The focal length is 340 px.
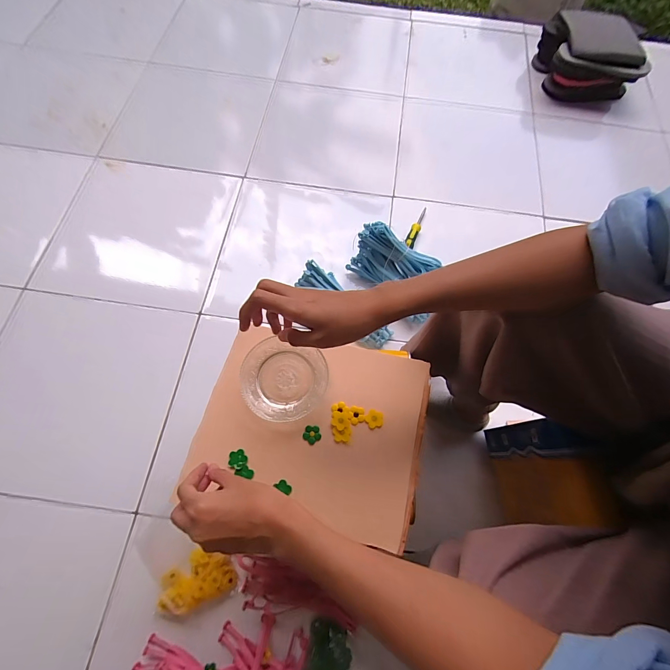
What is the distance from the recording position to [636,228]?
243mm

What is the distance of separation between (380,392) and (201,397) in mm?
455

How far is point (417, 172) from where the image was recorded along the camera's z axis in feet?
3.706

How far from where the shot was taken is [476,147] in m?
1.054

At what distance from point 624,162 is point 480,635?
1.304 meters

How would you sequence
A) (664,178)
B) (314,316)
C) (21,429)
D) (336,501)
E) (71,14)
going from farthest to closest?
(71,14)
(664,178)
(21,429)
(336,501)
(314,316)

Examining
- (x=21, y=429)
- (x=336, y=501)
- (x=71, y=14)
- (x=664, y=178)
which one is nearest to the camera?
(x=336, y=501)

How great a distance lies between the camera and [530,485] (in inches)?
20.86

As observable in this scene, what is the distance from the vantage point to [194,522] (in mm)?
312

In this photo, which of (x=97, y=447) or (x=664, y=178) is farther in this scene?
(x=664, y=178)

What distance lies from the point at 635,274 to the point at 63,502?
871mm

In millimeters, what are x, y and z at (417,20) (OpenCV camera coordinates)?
(262, -989, 1047)

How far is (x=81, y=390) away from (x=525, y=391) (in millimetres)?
793

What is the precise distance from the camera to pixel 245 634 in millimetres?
561

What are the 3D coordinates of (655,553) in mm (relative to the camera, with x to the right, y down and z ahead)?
(290, 197, 303)

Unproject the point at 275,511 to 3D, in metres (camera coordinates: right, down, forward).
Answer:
(-0.052, 0.157, 0.312)

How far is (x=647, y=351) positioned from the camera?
323 mm

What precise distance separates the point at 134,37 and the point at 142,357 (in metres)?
1.360

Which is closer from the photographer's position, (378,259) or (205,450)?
(205,450)

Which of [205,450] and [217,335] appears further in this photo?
[217,335]

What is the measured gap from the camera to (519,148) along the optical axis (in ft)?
3.470

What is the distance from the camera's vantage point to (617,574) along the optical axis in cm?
28.5

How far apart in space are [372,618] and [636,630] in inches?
6.24
